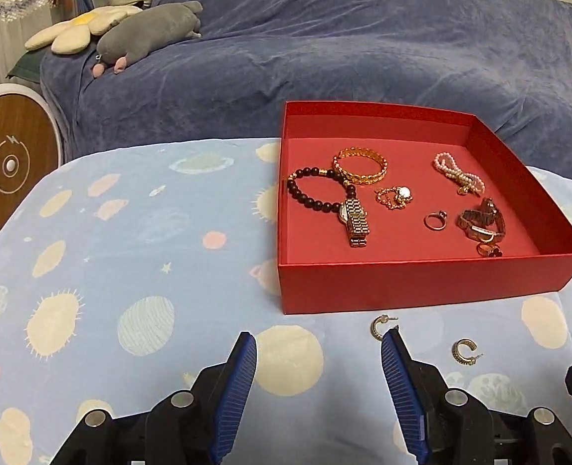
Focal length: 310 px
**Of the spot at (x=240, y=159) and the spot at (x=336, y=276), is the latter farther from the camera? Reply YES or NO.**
NO

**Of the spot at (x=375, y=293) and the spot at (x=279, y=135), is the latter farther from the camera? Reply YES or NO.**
YES

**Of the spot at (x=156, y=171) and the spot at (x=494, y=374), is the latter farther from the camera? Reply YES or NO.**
NO

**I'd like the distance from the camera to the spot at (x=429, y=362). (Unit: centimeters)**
Roughly 16.3 centimeters from the viewpoint.

